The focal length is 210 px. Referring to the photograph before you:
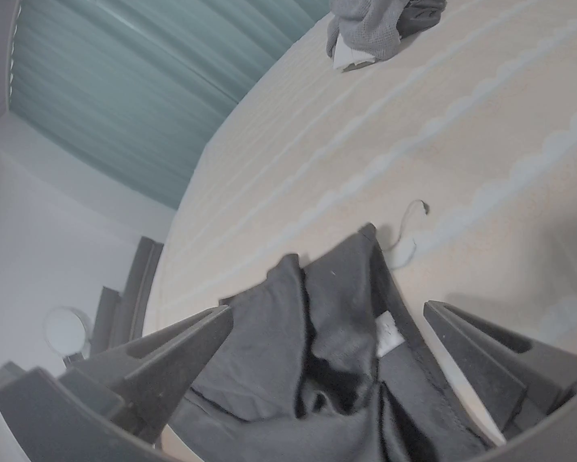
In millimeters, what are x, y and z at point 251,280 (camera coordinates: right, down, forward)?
(-45, 60, 253)

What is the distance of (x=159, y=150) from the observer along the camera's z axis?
5.648 ft

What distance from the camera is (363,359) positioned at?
11.0cm

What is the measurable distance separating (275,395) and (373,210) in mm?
163

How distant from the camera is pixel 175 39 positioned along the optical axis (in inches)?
38.26

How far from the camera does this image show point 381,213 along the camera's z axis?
14.6 centimetres

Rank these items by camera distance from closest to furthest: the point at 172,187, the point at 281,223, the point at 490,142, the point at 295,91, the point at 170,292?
the point at 490,142 < the point at 281,223 < the point at 295,91 < the point at 170,292 < the point at 172,187

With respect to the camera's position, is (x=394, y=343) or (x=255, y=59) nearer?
(x=394, y=343)

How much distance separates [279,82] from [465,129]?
2.125ft

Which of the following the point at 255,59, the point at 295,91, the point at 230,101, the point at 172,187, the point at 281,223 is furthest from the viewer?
the point at 172,187

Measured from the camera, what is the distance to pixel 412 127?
0.144m

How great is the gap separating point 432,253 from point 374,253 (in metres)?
0.037

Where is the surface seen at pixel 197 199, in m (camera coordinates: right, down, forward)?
(-0.331, -0.108, 0.736)

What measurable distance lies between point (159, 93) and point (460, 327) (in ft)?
6.347

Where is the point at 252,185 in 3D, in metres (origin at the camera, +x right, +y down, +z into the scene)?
(-0.064, -0.077, 0.362)

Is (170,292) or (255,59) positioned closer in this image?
(170,292)

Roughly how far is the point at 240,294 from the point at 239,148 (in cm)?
43.6

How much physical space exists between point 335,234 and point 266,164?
0.731 feet

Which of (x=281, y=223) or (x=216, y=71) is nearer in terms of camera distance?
(x=281, y=223)

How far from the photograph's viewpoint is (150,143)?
164.4cm

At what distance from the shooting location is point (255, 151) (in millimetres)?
431

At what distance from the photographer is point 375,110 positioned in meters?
0.186

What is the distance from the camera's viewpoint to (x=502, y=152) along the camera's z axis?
8.2 centimetres
